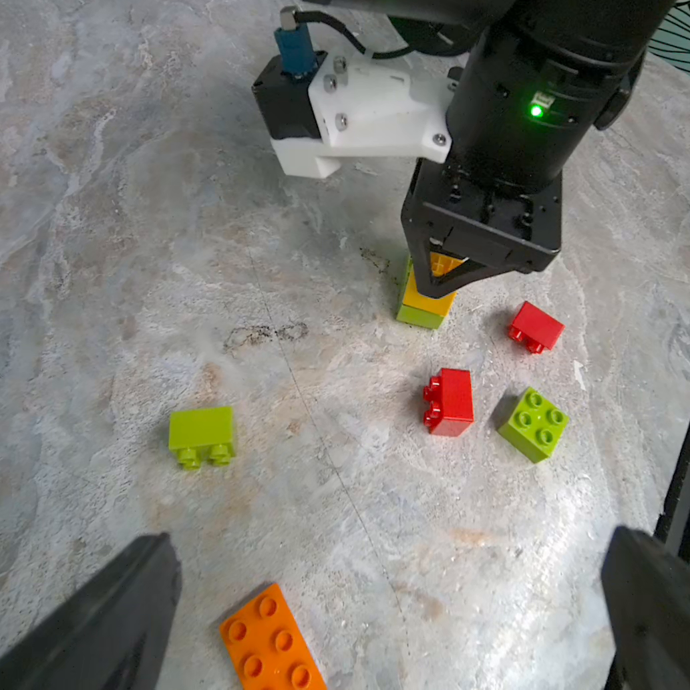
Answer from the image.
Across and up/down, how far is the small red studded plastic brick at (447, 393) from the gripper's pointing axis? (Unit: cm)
3.7 centimeters right, 8.8 centimeters down
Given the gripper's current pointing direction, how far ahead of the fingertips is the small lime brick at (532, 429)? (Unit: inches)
6.3 inches
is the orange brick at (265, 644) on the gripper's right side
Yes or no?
No
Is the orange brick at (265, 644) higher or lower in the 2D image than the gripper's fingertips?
Lower
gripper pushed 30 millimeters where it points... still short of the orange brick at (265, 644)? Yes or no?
Yes
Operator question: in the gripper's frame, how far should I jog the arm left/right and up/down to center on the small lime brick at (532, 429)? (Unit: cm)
9.3 centimeters right, 11.5 centimeters down
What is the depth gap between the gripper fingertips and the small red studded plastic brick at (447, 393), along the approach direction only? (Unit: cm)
16.0 centimeters
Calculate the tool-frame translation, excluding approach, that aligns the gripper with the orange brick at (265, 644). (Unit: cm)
6.0 centimeters left, 15.1 centimeters down
